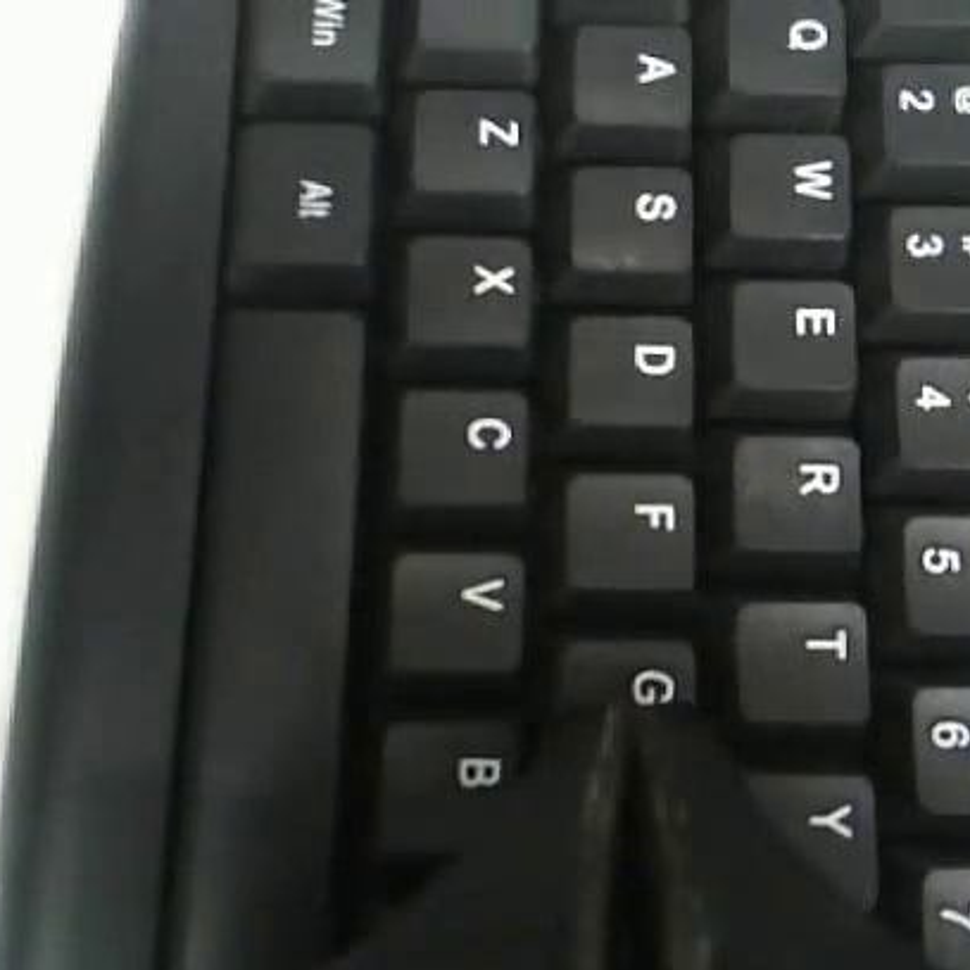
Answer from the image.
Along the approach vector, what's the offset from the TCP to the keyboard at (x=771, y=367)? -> Around 1.2 in forward.
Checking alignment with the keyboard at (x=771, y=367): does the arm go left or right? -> Looks like right.
